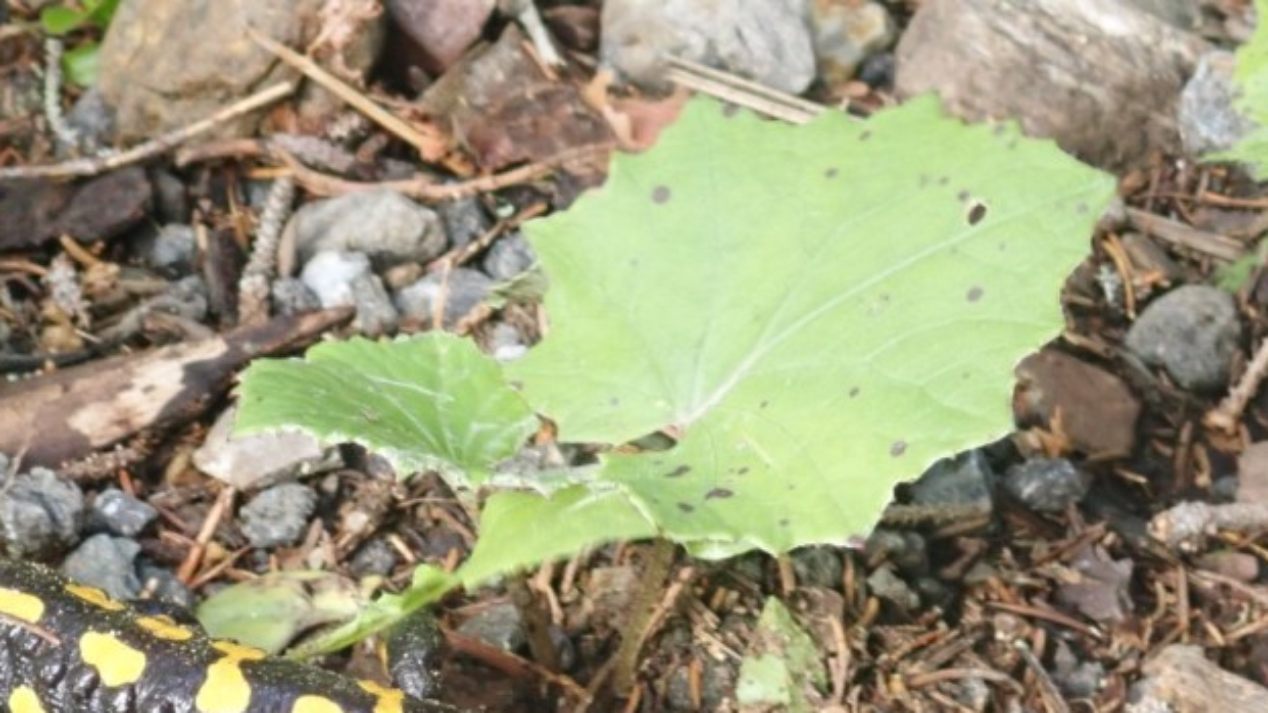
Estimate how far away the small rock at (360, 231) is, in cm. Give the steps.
Edges: (289, 230), (446, 230)
Real size ≈ 2.5 cm
Apparent size = 446 − 289 = 157 px
Focal length ≈ 6030 px
Distance = focal length × real size / apparent size = 6030 × 2.5 / 157 = 96.0 cm
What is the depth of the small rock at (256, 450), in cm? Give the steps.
Edges: (210, 428), (320, 468)
Real size ≈ 1.8 cm
Apparent size = √((320 − 210)² + (468 − 428)²) = 117 px
Distance = focal length × real size / apparent size = 6030 × 1.8 / 117 = 92.8 cm
